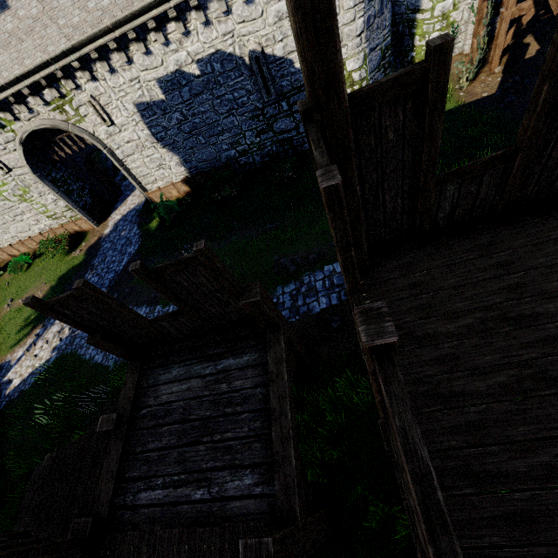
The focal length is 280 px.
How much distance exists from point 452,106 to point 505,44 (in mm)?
3699

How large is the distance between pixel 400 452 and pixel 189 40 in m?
16.7

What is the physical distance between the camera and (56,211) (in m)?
19.1

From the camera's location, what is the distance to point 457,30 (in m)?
16.2

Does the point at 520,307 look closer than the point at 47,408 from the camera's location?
Yes

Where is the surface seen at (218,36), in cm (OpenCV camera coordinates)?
(-270, -1081, 1242)

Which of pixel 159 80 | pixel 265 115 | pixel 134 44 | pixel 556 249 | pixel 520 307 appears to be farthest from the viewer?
pixel 265 115

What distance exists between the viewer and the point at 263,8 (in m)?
11.8

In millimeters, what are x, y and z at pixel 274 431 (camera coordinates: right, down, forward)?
(-70, 2237, 4102)

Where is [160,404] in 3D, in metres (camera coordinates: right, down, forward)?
(-2.14, 2.28, 5.05)

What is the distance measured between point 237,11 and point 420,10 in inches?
442

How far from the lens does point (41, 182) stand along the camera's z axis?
17047 mm

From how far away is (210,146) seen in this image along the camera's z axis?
1638 centimetres

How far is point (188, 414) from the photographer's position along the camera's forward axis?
187 inches

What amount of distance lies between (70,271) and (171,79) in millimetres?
13237

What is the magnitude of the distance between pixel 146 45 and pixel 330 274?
13.3 m

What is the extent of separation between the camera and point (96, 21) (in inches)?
447

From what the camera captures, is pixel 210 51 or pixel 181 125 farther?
pixel 181 125

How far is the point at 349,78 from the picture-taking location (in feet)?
46.4

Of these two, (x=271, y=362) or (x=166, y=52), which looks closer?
(x=271, y=362)

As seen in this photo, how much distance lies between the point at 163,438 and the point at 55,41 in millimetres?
16306

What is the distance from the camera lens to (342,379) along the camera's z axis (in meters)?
5.90

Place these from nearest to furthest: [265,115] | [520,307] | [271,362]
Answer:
[520,307] < [271,362] < [265,115]
